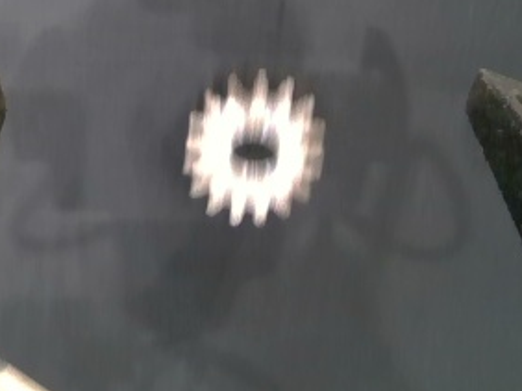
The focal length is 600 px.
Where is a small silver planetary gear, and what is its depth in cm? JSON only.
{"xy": [256, 134], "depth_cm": 20.3}
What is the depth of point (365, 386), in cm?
23.8
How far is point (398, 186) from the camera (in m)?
0.208
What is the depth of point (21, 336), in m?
0.235
